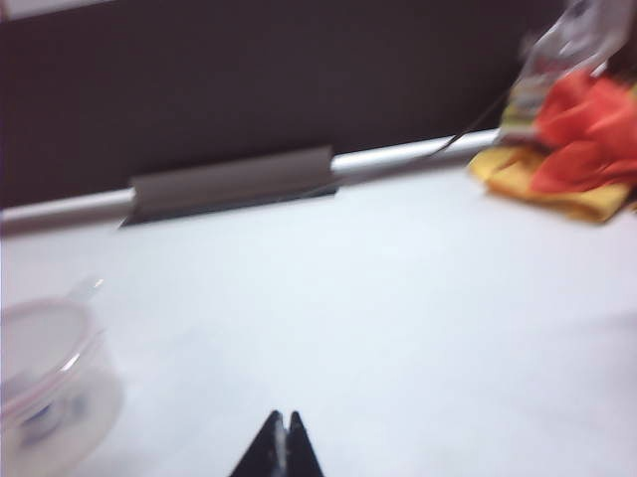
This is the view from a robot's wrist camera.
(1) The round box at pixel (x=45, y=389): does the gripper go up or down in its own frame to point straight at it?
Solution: down
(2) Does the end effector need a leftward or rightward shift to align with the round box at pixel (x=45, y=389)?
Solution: left
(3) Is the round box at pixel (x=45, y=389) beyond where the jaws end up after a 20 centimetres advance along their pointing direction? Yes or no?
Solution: no
